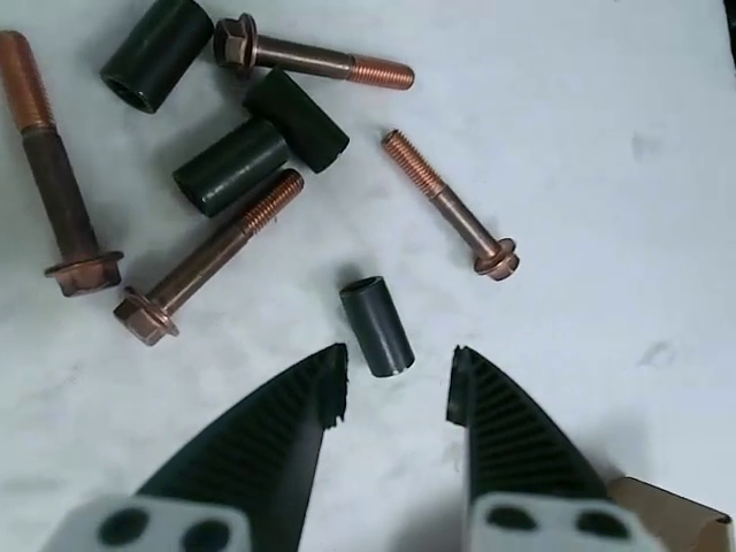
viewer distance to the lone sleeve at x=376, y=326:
18.4 cm
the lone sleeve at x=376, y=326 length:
3.6 cm
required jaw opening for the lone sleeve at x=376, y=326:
1.7 cm
